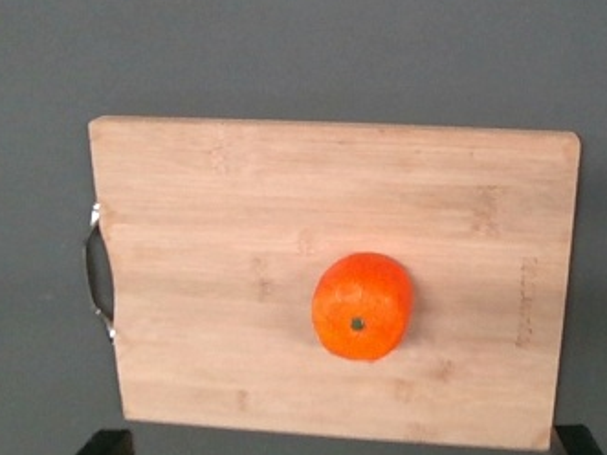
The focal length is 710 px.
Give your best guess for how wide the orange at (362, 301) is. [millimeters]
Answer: Approx. 64 millimeters
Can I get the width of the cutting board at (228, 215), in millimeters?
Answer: Approx. 327 millimeters
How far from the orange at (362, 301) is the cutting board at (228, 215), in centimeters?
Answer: Approx. 12.1 centimeters
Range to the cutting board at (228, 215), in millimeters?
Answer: Approx. 499 millimeters
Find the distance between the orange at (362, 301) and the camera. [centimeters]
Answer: Approx. 44.8 centimeters
